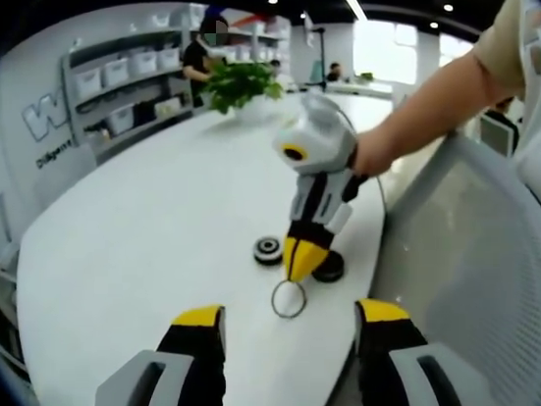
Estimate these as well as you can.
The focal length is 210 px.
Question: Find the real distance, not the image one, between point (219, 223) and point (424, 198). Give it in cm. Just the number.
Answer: 33.8

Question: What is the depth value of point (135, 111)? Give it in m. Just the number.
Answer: 1.749

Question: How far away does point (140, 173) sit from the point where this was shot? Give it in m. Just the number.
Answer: 0.592

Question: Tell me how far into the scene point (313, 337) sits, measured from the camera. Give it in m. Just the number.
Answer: 0.183

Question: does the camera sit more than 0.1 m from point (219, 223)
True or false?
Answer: True

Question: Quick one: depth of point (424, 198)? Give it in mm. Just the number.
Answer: 255

